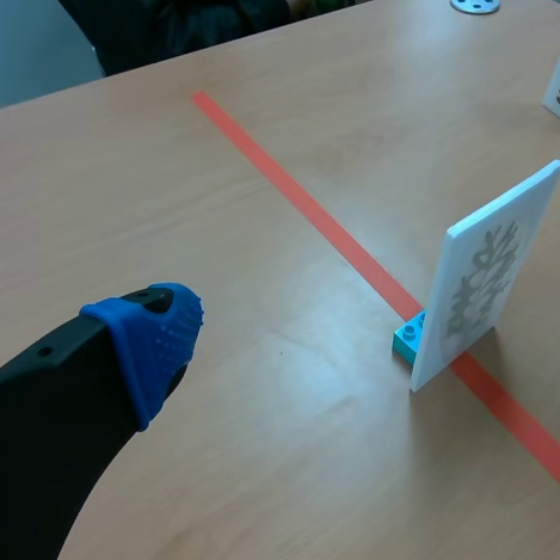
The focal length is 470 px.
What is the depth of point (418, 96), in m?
0.536
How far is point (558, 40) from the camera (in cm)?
63.3
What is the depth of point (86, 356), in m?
0.079
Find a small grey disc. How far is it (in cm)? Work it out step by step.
Position in the image: (478, 4)
Opposite edges: (450, 2), (499, 2)
Size in pixels = 499 - 450 = 49 px
True size ≈ 7.4 cm
Distance = focal length · true size / size in pixels = 470 · 7.4 / 49 = 71.0 cm
